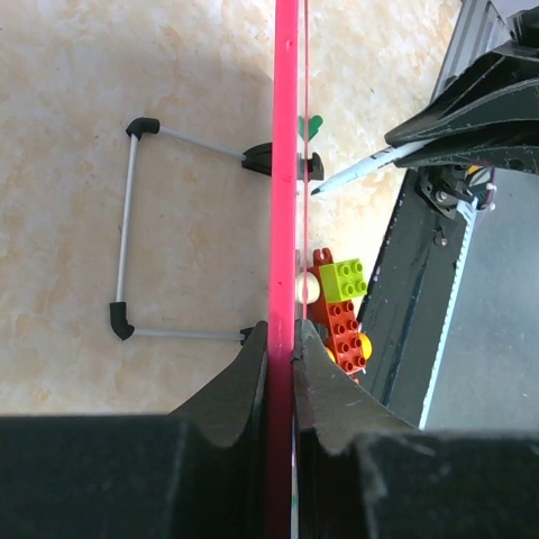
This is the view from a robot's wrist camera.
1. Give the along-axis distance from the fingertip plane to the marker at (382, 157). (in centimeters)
~17.0 centimeters
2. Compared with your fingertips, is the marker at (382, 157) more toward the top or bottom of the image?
top
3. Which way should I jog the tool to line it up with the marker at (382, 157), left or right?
right
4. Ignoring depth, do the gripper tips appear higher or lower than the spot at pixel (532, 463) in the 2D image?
higher
